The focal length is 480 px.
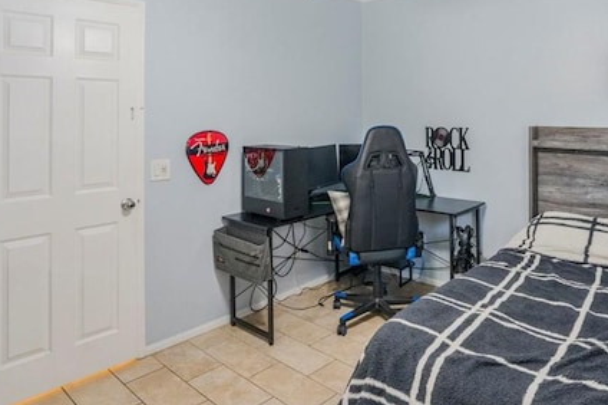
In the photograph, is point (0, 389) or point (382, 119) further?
point (382, 119)

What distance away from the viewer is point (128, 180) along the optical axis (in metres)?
2.78

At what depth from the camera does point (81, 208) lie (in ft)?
8.63

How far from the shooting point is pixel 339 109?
3.92 meters

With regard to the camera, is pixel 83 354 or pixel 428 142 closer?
pixel 83 354

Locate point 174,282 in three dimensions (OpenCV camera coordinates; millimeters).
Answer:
(-776, 484, 3034)

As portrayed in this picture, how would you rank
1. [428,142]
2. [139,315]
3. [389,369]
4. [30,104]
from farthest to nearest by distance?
[428,142] > [139,315] > [30,104] > [389,369]

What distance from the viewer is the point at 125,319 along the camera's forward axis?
2841 millimetres

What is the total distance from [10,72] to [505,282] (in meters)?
2.44

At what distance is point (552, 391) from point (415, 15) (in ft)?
10.2

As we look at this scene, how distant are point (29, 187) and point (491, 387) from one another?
2.25m

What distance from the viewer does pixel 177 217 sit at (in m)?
3.01

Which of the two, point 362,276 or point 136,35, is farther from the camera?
point 362,276

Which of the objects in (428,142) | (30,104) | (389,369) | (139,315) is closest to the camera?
(389,369)

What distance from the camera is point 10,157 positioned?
2394 mm

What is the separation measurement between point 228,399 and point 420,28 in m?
2.90

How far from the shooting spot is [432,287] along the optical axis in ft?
12.1

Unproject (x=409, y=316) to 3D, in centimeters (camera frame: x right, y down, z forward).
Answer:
(39, 41, 170)

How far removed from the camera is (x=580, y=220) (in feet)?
7.97

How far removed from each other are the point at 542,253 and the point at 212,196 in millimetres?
2008

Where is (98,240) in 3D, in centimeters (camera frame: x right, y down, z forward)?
(-109, 20, 271)

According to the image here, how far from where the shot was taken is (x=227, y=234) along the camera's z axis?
3.11 meters

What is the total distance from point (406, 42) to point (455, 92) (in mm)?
614
